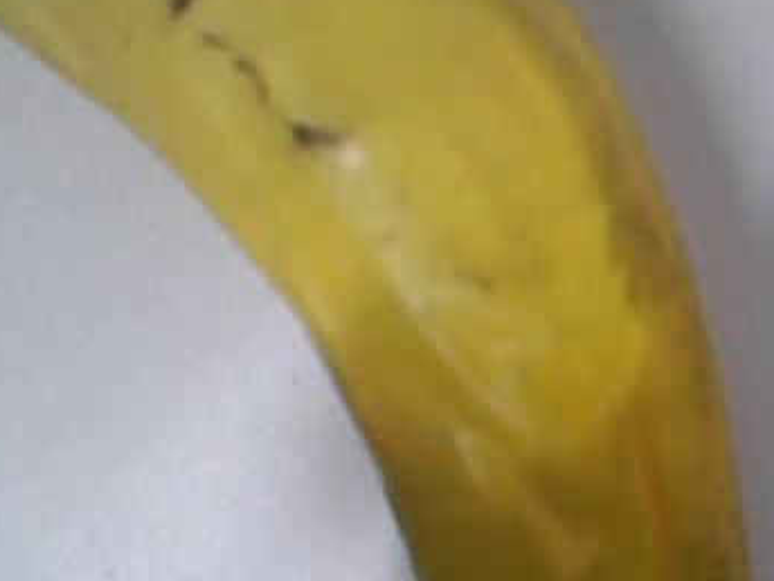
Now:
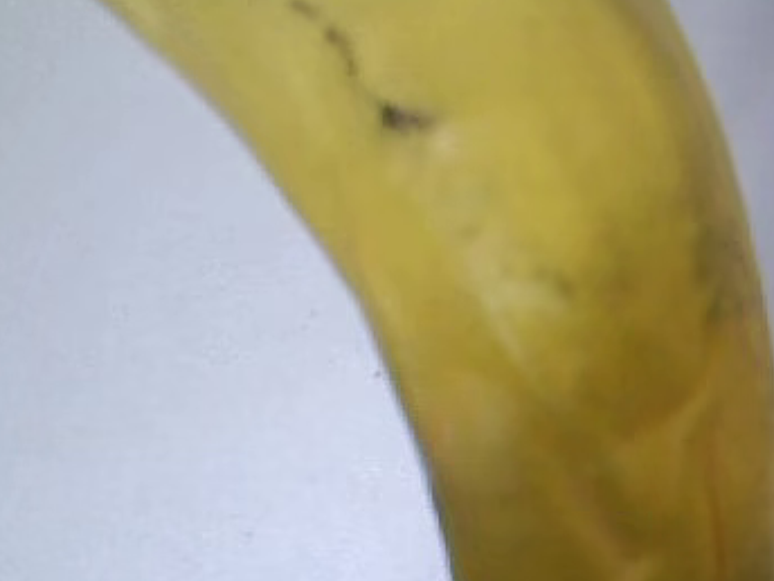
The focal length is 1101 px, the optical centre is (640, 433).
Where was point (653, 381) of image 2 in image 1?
moved
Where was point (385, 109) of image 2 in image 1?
moved
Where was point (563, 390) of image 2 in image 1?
moved
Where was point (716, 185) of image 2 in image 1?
moved
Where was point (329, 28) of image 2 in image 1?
moved
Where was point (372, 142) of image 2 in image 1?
moved
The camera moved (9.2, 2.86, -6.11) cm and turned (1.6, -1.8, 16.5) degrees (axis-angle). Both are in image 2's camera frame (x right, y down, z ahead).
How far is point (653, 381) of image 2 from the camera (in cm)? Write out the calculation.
Same point in image 1: it moved, so can't triangulate
Depth ≈ 8.8 cm
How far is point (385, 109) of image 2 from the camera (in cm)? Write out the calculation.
Same point in image 1: it moved, so can't triangulate
Depth ≈ 8.2 cm
